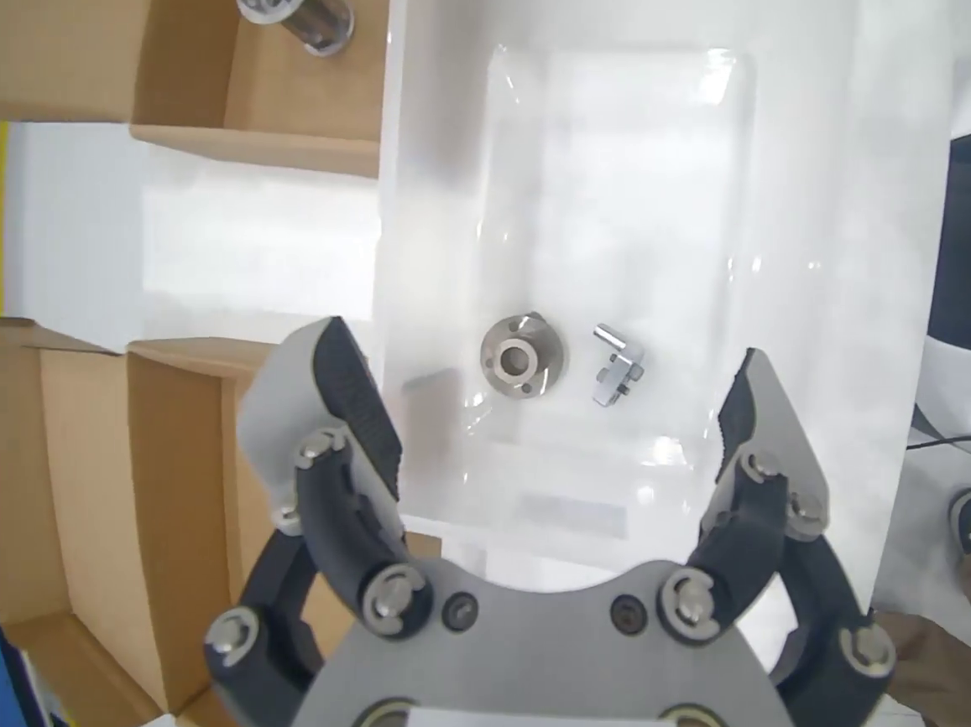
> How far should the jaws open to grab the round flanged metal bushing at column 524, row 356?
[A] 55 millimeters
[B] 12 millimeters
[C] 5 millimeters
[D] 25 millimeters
[A] 55 millimeters
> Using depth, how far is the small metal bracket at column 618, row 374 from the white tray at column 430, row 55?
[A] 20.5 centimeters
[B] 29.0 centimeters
[A] 20.5 centimeters
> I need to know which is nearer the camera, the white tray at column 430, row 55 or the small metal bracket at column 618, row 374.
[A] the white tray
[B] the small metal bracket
[A] the white tray
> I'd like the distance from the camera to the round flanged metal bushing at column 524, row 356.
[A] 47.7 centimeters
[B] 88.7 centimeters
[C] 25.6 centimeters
[C] 25.6 centimeters
